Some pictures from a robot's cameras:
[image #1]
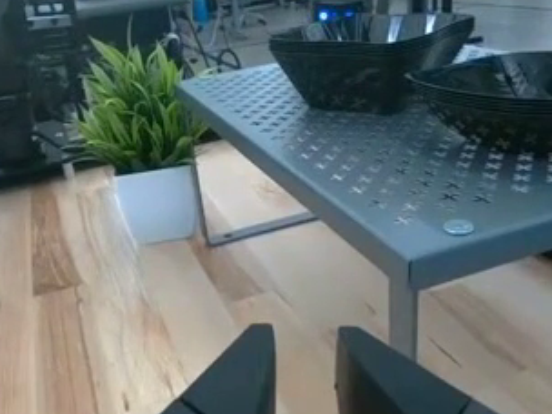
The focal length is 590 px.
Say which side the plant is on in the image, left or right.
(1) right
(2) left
(2) left
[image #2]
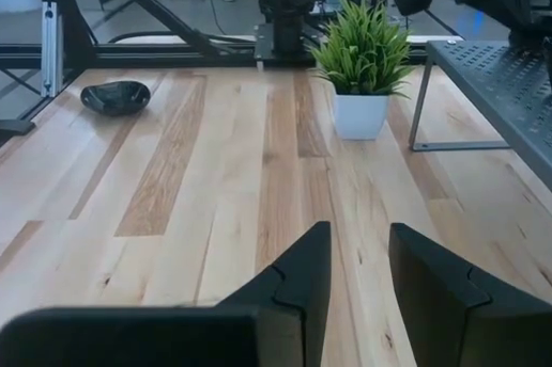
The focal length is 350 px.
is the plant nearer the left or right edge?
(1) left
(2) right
(2) right
